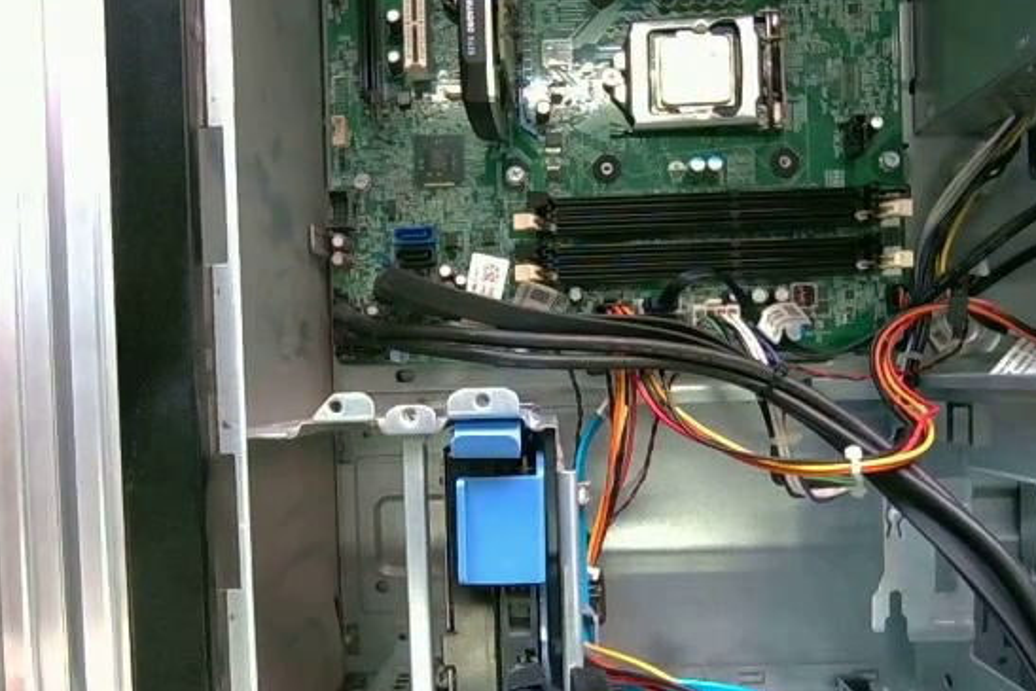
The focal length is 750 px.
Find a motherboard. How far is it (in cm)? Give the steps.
Pixel: (576, 124)
Endpoints: (328, 141), (902, 141)
Span in pixels = 902 - 328 = 574 px
Real span: about 24.4 cm
Distance = focal length * real span / span in pixels = 750 * 24.4 / 574 = 31.9 cm
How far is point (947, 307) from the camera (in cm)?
27.6
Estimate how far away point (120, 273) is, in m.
0.167
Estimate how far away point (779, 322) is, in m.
0.306
